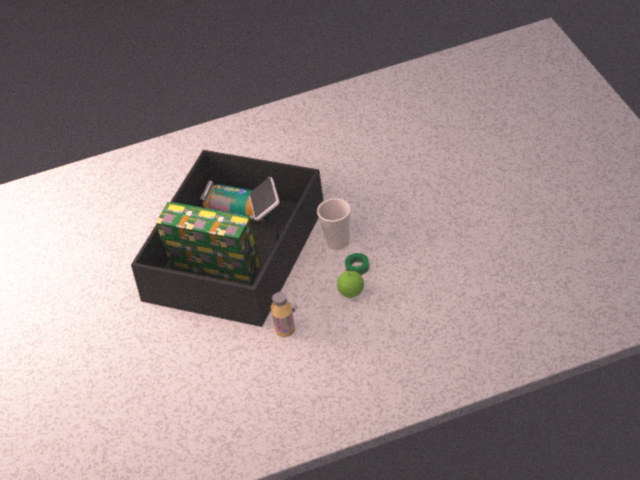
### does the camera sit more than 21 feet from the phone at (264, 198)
no

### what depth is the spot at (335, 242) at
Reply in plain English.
Depth: 10.5 feet.

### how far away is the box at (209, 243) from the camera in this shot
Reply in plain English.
Approximately 10.1 feet.

